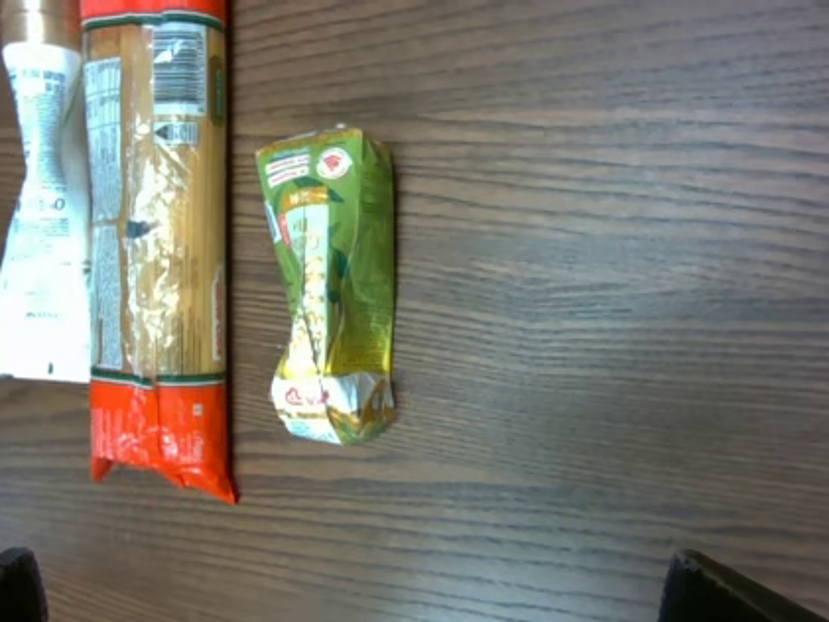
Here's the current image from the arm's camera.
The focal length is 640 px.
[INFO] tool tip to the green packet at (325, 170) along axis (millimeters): 209
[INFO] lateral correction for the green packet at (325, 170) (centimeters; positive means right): -1.1
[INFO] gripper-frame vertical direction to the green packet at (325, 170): up
